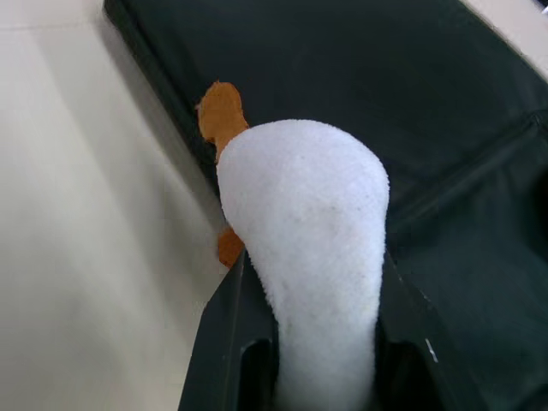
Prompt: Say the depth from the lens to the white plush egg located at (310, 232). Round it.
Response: around 0.06 meters

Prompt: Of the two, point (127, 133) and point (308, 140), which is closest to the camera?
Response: point (308, 140)

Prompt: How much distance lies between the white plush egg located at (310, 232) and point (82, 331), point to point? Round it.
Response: around 0.11 meters

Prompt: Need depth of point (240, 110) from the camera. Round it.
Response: around 0.11 meters

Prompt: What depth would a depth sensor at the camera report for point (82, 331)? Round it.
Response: around 0.12 meters

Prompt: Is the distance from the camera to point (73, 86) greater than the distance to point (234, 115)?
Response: yes

